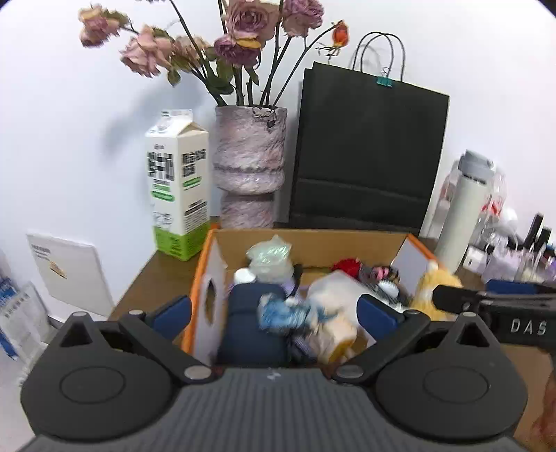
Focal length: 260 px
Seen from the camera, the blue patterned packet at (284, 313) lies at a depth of 25.1 centimetres.
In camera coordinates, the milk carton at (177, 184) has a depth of 34.5 centimetres.
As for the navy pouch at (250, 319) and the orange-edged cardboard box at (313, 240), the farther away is the orange-edged cardboard box.
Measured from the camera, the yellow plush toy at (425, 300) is 25.4 centimetres away.
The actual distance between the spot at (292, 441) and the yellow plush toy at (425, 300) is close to 27.8 centimetres.
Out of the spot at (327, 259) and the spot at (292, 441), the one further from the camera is the spot at (327, 259).
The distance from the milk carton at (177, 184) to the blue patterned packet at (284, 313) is 22.9 centimetres.
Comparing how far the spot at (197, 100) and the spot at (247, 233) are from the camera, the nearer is the spot at (247, 233).
